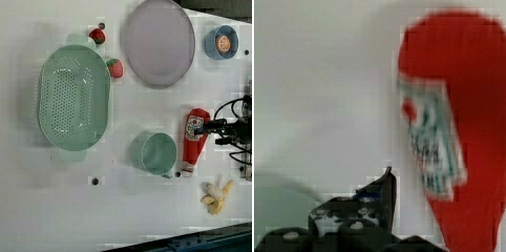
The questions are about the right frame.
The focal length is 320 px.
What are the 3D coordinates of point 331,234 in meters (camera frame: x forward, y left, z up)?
(0.104, 0.015, -0.034)

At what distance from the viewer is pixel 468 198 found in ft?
0.67

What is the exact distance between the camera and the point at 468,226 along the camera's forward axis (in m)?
0.21

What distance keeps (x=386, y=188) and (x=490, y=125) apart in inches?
3.75

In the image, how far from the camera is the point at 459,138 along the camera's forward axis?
0.20m

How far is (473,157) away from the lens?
0.20m

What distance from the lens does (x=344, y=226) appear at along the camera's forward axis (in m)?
0.10

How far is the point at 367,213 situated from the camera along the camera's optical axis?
112 mm

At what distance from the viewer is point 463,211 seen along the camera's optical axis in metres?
0.21

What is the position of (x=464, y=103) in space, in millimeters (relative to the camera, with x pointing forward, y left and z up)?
(197, -52, 14)

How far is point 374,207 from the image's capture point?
0.12 meters

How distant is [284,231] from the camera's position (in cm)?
9.7

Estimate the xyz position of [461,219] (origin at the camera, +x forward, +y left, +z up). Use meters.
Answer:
(0.208, -0.053, -0.060)
